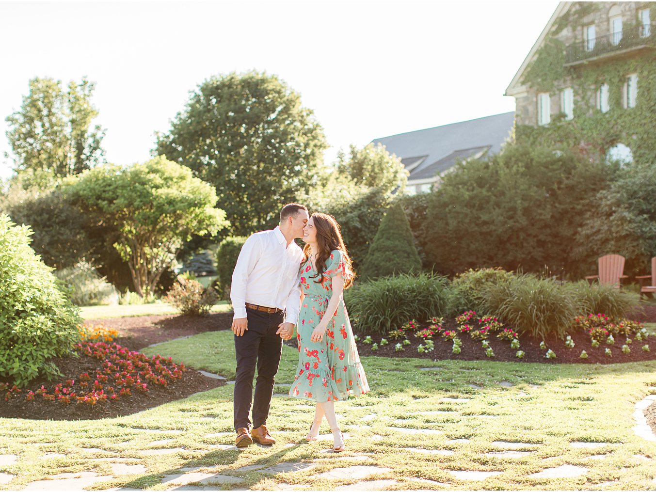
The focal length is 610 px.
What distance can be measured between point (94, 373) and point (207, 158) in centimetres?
2154

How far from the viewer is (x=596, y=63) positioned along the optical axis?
21374 mm

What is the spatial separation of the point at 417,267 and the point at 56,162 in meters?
26.0

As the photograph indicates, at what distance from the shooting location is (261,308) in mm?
4493

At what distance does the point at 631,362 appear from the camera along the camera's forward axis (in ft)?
26.8

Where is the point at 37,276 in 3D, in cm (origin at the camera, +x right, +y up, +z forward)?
(-320, -34, 667)

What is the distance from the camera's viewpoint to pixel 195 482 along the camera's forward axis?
3.49m

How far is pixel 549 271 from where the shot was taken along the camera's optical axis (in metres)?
17.2

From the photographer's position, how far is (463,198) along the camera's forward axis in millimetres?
17080

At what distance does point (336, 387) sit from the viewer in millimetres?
4396

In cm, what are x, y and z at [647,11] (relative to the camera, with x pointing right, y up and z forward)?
(1054, 773, 2032)

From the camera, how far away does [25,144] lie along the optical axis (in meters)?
32.2

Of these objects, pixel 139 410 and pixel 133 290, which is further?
pixel 133 290

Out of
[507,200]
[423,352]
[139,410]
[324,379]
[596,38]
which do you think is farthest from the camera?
[596,38]

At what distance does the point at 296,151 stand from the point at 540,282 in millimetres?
19891

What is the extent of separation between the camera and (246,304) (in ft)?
14.8

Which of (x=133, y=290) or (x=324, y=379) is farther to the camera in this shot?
(x=133, y=290)

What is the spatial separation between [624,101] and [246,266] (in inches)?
801

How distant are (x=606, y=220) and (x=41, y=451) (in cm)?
1546

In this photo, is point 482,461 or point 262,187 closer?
point 482,461

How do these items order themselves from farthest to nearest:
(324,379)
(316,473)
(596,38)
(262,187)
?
(262,187) > (596,38) > (324,379) > (316,473)

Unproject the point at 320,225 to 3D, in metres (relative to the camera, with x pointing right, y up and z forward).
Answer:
(-0.05, 0.15, 4.38)

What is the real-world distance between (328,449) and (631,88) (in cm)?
2069
